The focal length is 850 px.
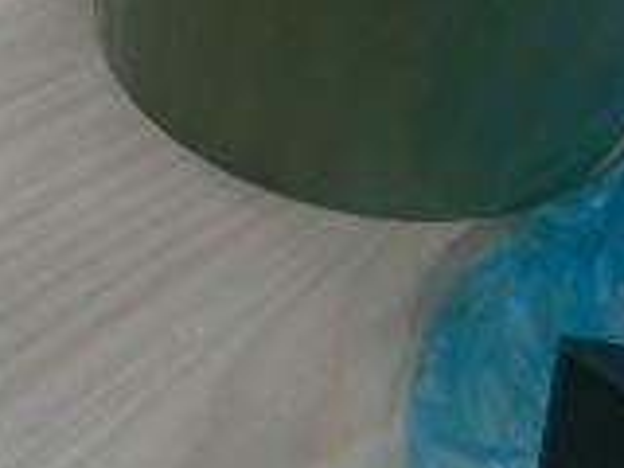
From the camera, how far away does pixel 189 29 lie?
20.2cm

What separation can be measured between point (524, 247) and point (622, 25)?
5.5 centimetres

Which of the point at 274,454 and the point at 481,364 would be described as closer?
the point at 274,454

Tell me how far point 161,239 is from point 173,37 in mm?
49

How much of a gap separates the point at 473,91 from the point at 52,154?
4.09 inches

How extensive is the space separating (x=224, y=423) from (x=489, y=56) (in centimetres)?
9.4

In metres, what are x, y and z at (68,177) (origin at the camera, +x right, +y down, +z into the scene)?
(-0.063, -0.015, 0.213)

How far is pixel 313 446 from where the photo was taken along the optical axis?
179 millimetres

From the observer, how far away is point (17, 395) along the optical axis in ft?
0.55

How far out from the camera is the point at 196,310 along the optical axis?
19.5 centimetres

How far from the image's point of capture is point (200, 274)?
202 mm

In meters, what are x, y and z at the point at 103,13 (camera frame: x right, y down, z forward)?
(-0.058, -0.061, 0.234)

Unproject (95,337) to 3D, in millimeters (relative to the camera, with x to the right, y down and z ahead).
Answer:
(-48, 23, 183)

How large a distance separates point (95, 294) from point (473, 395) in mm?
88

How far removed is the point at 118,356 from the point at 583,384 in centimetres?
10.9

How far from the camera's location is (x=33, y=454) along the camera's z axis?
0.16 m

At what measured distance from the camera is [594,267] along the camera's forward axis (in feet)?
0.70

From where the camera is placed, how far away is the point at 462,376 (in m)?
0.20

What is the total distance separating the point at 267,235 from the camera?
21.5 centimetres
